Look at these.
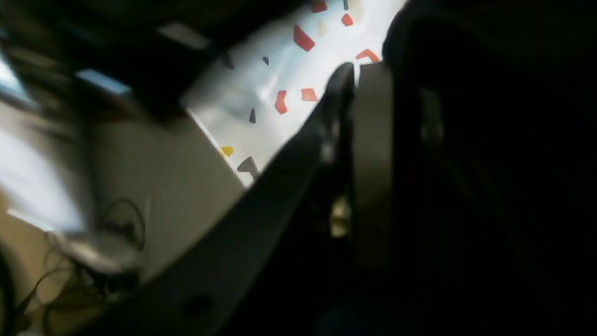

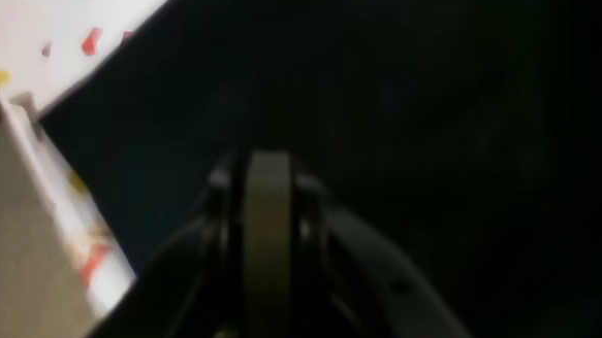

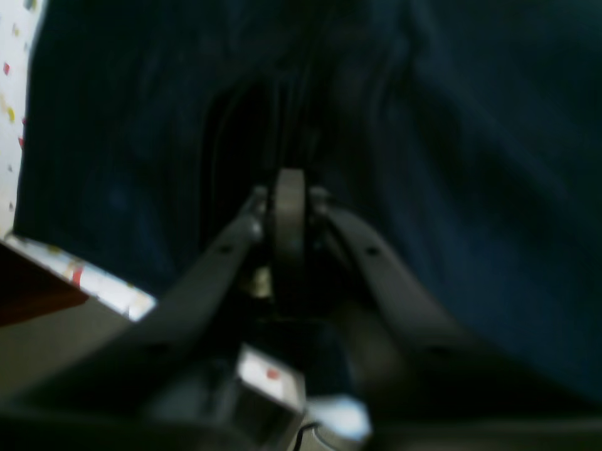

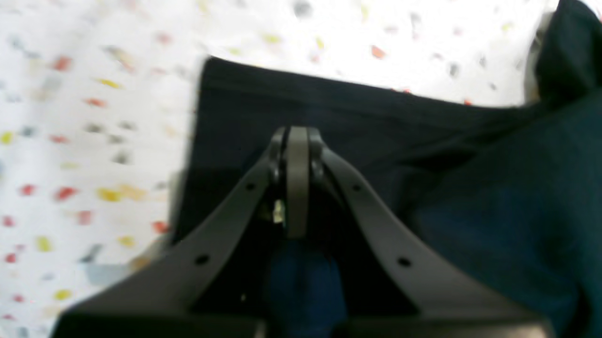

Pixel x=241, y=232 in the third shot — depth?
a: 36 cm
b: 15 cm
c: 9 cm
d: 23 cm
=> c
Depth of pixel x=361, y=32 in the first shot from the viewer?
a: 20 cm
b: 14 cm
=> a
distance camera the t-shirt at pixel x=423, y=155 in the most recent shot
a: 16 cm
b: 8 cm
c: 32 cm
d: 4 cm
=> a
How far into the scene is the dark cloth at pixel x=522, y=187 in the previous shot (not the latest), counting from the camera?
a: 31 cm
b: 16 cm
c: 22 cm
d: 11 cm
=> b
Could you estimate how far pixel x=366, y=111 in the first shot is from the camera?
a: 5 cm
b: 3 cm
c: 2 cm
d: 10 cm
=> d
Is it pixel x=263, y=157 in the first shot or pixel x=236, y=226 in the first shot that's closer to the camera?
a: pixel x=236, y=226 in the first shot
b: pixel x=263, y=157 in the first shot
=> a
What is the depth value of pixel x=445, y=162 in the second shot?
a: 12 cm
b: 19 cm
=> b
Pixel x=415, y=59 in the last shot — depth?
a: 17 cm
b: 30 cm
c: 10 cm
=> a
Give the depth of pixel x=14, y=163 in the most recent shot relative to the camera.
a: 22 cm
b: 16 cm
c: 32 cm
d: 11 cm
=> b
